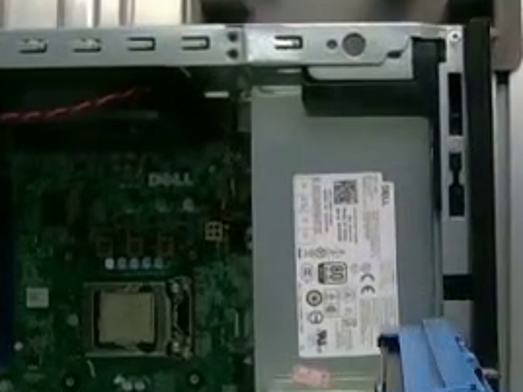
Input: Estimate, in the real 3D scene, the distance from the spot at pixel <194, 10> to the spot at pixel <521, 250>. Answer in centimeters.
Output: 25.4 cm
Input: Estimate, in the real 3D scene, the distance from the spot at pixel <4, 108> to the spot at pixel <227, 192>. Answer in centimeters.
Output: 15.3 cm
Input: Estimate, in the real 3D scene, the distance from the spot at pixel <377, 30> to the spot at pixel <22, 34>. Answer in centimeters.
Output: 14.4 cm
Input: What distance is the spot at pixel <4, 108> from the camera at (centimeters)?
Output: 35.6 cm
Input: The spot at pixel <194, 10>: more than 20 cm from the lens or not?
Output: yes
